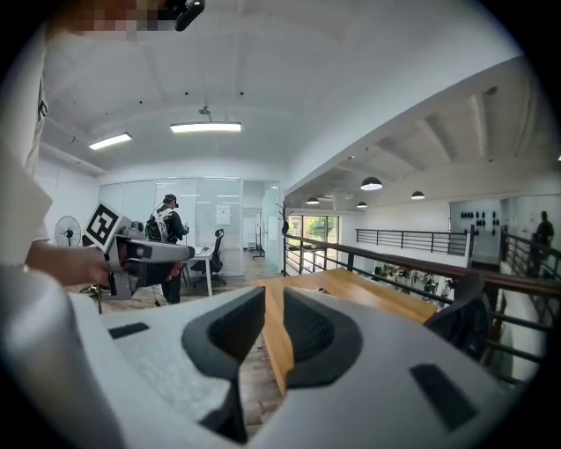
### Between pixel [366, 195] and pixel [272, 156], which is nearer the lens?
pixel [272, 156]

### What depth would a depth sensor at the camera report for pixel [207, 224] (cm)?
~275 cm

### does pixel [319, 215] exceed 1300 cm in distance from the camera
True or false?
false

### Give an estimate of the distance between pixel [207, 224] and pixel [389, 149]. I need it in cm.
~556 cm

